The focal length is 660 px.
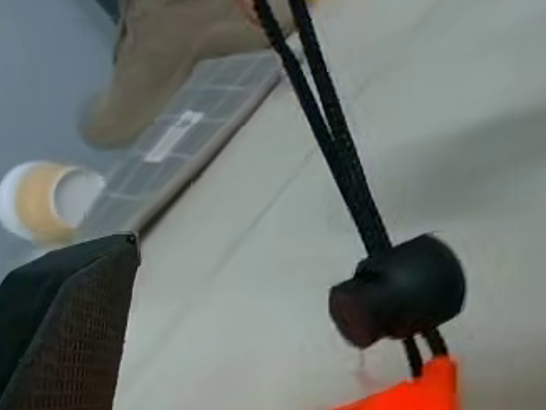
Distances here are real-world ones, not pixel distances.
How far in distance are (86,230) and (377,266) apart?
406 millimetres

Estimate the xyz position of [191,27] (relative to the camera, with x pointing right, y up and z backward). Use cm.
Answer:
(-7.2, 15.9, -59.1)

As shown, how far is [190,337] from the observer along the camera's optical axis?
296 millimetres

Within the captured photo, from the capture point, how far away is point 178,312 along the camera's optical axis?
326mm

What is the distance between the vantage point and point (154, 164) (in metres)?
0.48

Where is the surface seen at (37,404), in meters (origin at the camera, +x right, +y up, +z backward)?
(-0.024, -0.020, -0.067)

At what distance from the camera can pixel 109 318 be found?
0.09 m

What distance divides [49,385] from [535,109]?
21.8cm

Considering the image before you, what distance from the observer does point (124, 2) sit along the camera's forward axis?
2.009 ft

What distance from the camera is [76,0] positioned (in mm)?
972

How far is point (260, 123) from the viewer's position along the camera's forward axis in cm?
45.9

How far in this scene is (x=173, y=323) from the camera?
0.32m

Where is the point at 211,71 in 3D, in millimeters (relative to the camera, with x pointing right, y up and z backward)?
(-50, 112, -553)

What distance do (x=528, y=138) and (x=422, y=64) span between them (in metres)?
0.13

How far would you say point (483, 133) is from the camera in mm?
253
